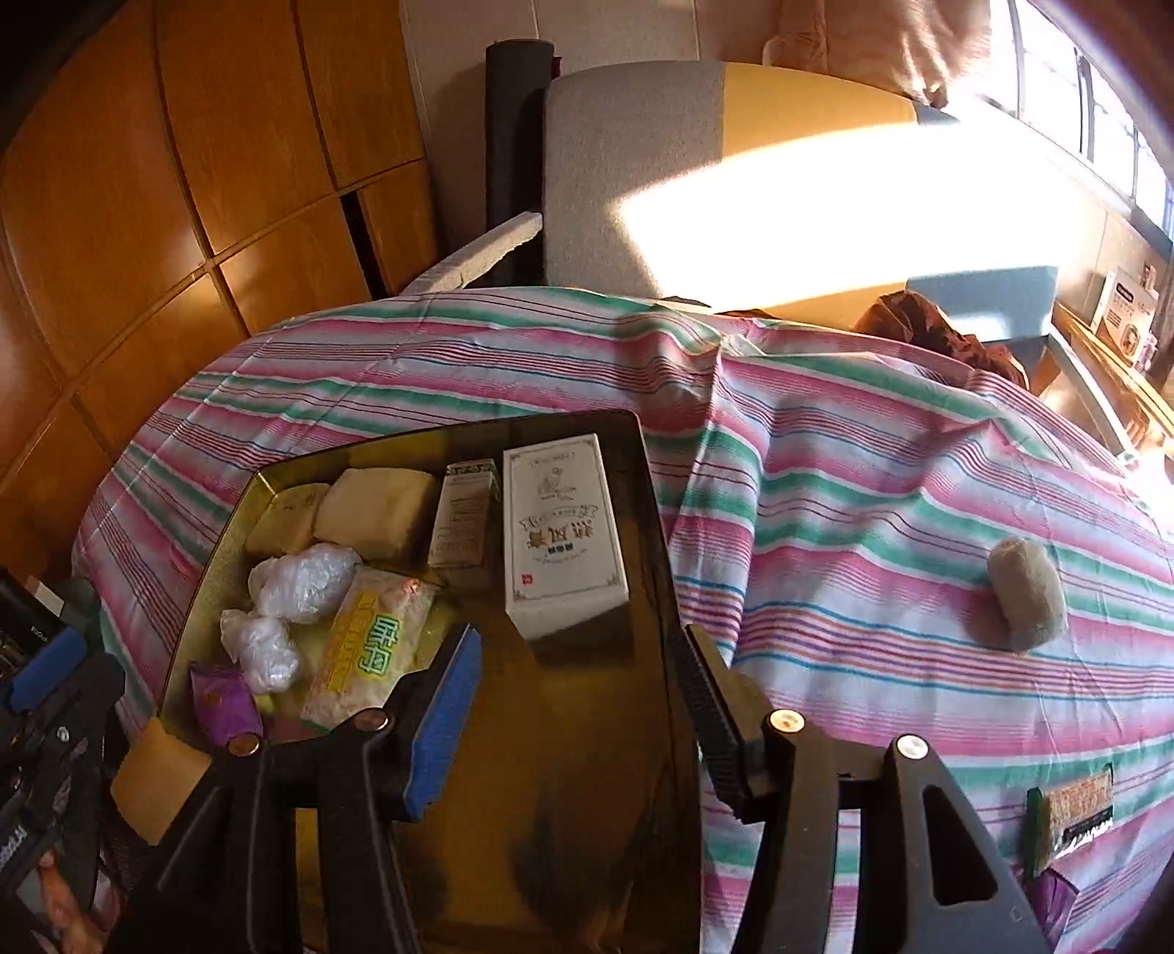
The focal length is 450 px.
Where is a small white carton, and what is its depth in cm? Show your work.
Pixel: (564, 561)
Edges: (504, 548), (616, 526)
Apparent size = √((616 - 504)² + (548 - 526)²) = 114 px
Real size ≈ 5.1 cm
Distance = focal length × real size / apparent size = 450 × 5.1 / 114 = 20.1 cm
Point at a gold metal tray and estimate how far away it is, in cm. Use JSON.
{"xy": [560, 836], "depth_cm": 16.4}
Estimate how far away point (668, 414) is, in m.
0.316
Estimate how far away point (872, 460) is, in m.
0.279
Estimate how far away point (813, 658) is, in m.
0.199
